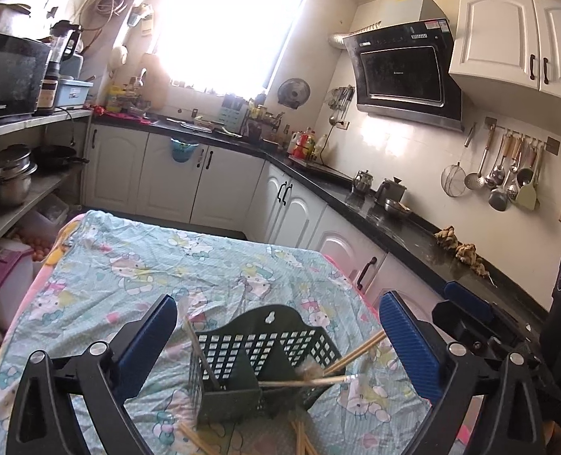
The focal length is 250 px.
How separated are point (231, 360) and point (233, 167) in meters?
1.504

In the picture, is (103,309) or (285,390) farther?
(103,309)

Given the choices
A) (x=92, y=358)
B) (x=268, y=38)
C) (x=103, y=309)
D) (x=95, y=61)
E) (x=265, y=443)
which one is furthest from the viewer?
(x=268, y=38)

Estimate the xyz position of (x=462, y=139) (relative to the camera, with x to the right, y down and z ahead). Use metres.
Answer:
(0.919, -0.445, 0.957)

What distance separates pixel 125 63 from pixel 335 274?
6.978ft

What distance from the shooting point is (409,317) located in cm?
8.7

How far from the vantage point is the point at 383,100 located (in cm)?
136.7

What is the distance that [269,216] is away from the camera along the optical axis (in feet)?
5.001

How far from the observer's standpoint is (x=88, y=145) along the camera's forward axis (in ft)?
3.850

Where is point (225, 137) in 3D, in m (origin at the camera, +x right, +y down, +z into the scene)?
(-0.403, -0.667, 1.724)

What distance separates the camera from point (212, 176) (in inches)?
63.70

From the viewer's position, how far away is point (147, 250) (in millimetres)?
512

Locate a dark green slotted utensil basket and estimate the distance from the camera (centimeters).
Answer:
[262, 360], 29.8 centimeters

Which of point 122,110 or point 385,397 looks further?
point 122,110

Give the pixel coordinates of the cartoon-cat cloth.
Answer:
(120, 272)

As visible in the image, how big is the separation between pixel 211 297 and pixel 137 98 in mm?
1800

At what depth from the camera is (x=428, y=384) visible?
62 millimetres

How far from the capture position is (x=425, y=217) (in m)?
1.147

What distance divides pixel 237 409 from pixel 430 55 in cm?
147.4

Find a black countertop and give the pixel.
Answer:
[396, 231]
